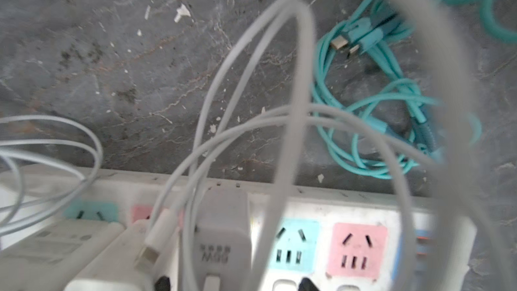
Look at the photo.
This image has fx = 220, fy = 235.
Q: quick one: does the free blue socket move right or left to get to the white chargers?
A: left
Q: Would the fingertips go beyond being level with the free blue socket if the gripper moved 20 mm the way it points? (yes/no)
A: no
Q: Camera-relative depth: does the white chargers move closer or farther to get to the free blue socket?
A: farther
